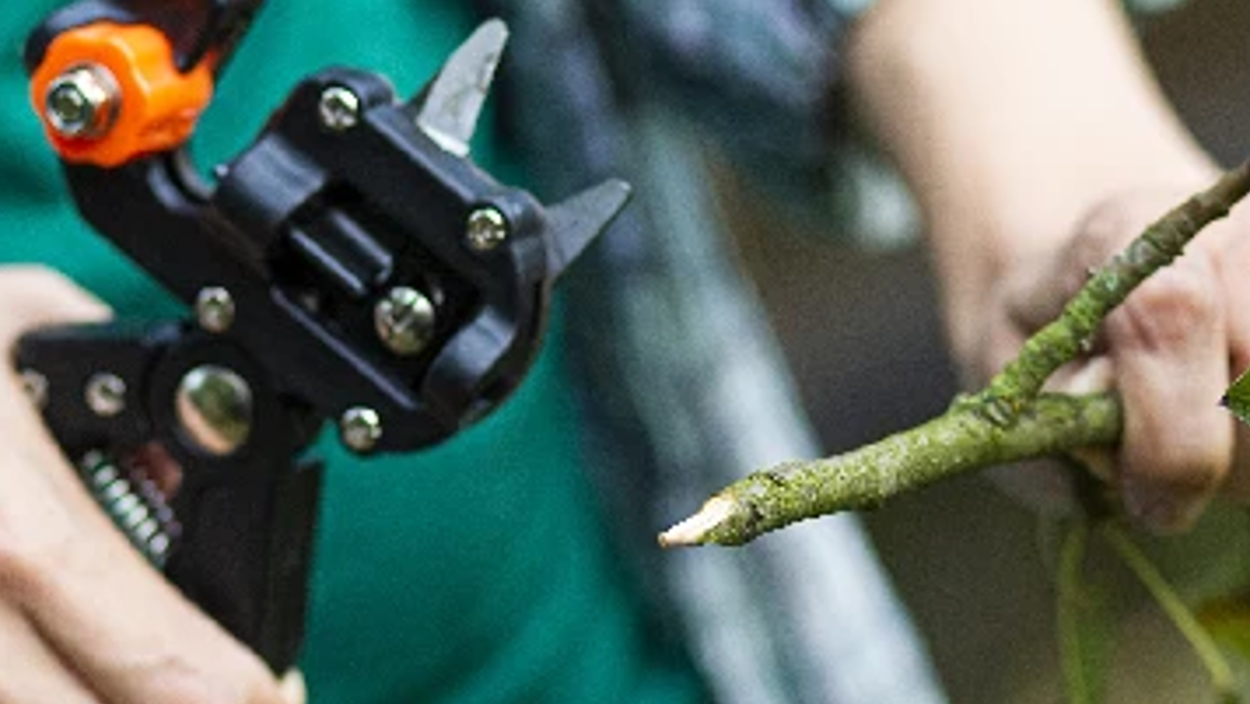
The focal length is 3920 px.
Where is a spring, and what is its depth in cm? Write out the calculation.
Location: (131, 506)
Edge pixels: (89, 453), (169, 551)
Apparent span = √((169 - 89)² + (551 - 453)²) = 127 px
Actual span ≈ 2.5 cm
Depth = focal length · actual span / apparent span = 3920 · 2.5 / 127 = 77.2 cm
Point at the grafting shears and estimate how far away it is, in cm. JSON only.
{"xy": [274, 313], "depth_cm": 75.3}
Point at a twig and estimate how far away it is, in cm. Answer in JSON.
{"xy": [1020, 387], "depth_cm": 69.1}
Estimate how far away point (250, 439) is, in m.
0.767
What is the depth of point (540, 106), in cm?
103.6
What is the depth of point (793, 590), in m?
1.105
